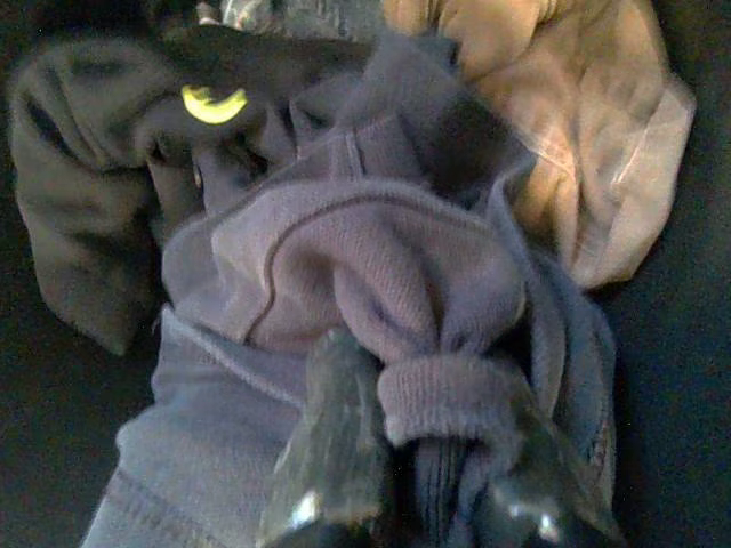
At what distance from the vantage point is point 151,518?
0.290 feet

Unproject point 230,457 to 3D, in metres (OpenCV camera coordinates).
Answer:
(-0.028, 0.037, 0.093)

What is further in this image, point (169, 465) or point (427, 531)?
point (169, 465)

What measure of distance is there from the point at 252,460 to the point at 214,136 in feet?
0.373

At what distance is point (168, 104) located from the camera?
15.7 cm

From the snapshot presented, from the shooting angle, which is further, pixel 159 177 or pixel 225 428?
pixel 159 177

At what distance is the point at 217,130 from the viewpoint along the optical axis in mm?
160

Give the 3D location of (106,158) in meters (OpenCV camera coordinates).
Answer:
(-0.093, -0.041, 0.163)

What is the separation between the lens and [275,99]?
163 millimetres

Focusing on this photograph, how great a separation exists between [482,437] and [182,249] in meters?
0.114

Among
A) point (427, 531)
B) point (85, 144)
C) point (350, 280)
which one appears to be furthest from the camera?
point (85, 144)

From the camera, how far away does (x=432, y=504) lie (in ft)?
0.202

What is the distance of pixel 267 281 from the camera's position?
94 mm

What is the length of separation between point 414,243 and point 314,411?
0.107 feet

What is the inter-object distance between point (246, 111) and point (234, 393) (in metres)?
0.102

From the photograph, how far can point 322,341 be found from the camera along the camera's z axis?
81mm

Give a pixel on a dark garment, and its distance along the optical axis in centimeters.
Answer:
(104, 171), 17.0 centimeters

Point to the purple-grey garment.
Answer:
(377, 287)

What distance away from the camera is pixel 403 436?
61 millimetres
